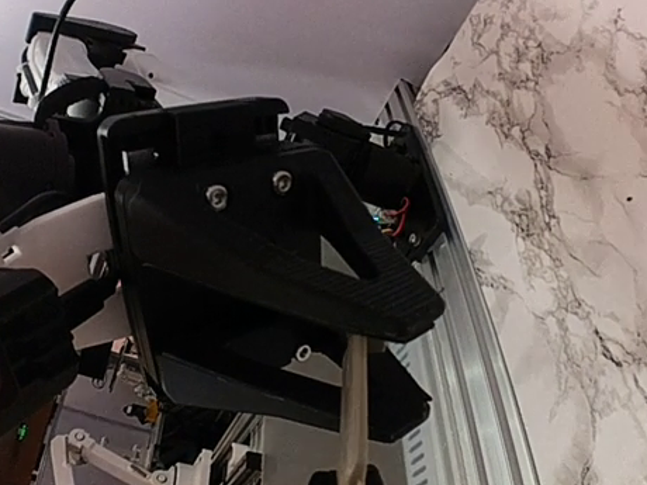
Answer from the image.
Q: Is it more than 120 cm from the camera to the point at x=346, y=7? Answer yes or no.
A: no
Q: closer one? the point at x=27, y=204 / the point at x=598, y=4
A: the point at x=27, y=204
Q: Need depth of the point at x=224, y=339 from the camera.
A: 14.2 cm
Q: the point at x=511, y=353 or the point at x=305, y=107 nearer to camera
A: the point at x=511, y=353
